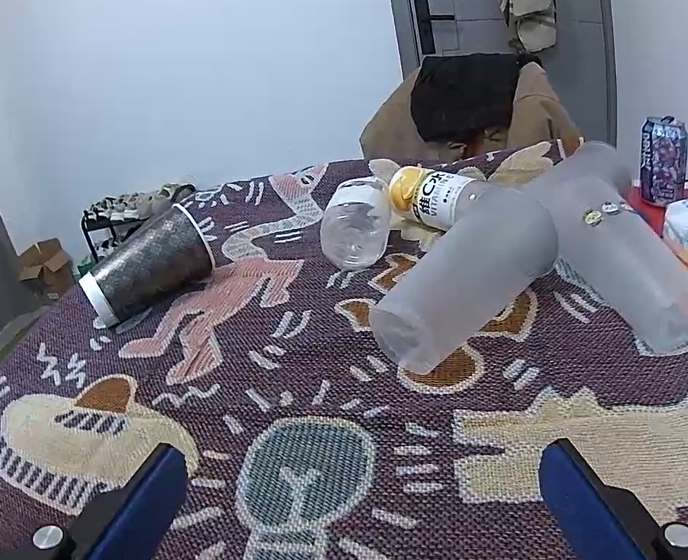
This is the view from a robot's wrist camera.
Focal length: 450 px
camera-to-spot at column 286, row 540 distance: 0.20 meters
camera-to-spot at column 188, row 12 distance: 1.63 meters
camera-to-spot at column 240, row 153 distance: 1.94 meters
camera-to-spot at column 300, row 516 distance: 0.21 meters
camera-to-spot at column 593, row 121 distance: 1.59 meters
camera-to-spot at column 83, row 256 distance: 2.39 meters
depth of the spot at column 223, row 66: 1.75 meters
